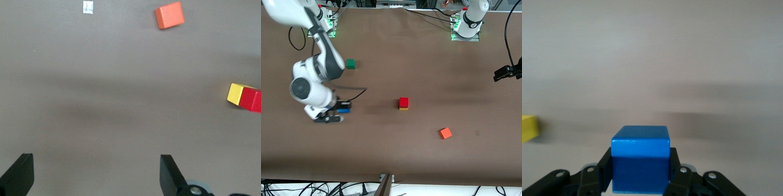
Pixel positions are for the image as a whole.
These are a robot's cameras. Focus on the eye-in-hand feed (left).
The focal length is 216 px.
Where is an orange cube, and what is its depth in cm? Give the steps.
Pixel: (170, 15)
Edges: (156, 19), (182, 11)
Apparent size = √((182 − 156)² + (19 − 11)²) = 27 px
Physical size ≈ 6.2 cm
Distance from the camera = focal length × physical size ÷ apparent size = 216 × 6.2 ÷ 27 = 49.6 cm
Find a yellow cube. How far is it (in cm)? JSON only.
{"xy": [234, 93], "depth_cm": 55.7}
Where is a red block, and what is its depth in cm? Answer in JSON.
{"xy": [257, 101], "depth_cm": 48.5}
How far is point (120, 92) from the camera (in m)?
0.572
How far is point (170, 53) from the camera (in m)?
0.557
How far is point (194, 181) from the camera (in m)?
0.635
